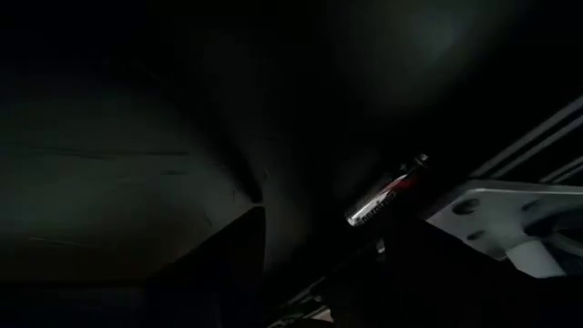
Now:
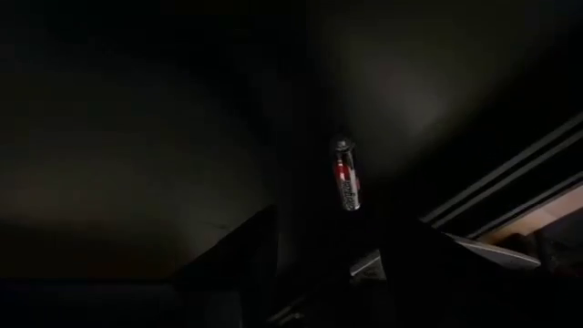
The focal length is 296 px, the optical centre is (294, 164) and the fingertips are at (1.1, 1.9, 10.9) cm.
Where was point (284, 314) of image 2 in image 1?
[304, 299]
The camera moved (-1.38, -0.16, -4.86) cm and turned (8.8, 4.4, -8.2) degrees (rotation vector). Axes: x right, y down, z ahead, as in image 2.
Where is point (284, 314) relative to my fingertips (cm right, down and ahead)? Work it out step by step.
Match in image 1: (304, 299)
Lens distortion: small
With the camera's turn undone = (304, 299) rotated by (-8.8, -4.4, 8.2) degrees = (257, 357)
Parallax in y = 357 - 314 = 43 px
Pixels from centre = 357 - 164 = 193 px
Depth = (focal length × move down - pixels from centre × move ahead) / parallax = (296 × (-0.16) - 193 × (-4.86)) / 43 = (-47.36 - (-937.98)) / 43 = 890.62 / 43 = 20.7 cm
Right of the camera = (x - centre x) × depth / focal length = (284 - 294) × 20.7 / 296 = -0.7 cm
Down from the camera = (y - centre y) × depth / focal length = (314 - 164) × 20.7 / 296 = 10.5 cm
From the fingertips = (right, down, depth) - fingertips = (-0.7, 10.5, 20.7) - (1.1, 1.9, 10.9) = (-1.8, 8.6, 9.8) cm
Between the fingers? no
